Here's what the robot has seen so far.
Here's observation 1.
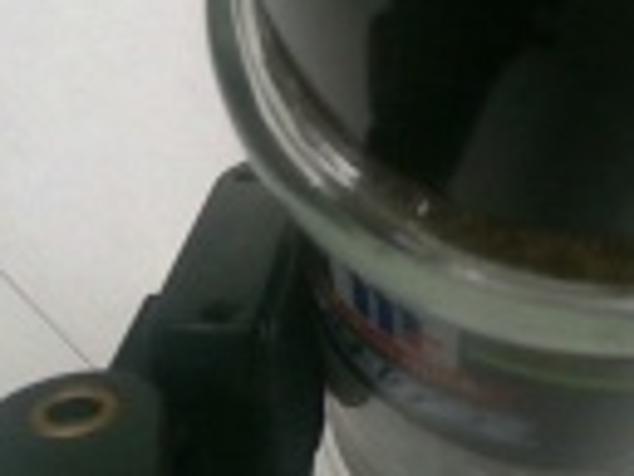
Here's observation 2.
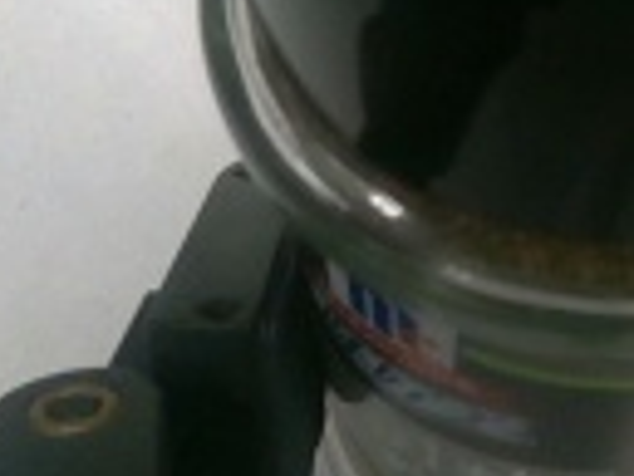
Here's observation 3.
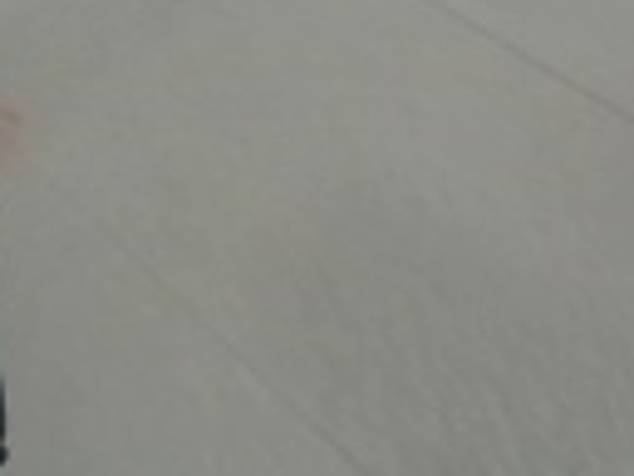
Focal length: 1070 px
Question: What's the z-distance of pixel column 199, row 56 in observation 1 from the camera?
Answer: 233 millimeters

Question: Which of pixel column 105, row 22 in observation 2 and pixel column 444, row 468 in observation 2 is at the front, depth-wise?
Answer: pixel column 444, row 468 in observation 2

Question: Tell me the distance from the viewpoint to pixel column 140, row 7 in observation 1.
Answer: 243 millimeters

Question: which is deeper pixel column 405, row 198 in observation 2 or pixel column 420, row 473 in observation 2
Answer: pixel column 420, row 473 in observation 2

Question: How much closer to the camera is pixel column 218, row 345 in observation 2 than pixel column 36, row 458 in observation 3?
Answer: 149 millimeters

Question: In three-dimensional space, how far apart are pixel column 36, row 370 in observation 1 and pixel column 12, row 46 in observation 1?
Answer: 80 millimeters

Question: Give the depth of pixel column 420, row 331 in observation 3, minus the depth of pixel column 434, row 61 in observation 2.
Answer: 168 millimeters

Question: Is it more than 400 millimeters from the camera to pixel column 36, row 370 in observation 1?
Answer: no

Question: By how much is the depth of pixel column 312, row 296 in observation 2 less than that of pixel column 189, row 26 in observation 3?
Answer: 187 millimeters

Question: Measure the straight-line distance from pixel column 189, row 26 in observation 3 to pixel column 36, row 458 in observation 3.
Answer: 110 millimeters

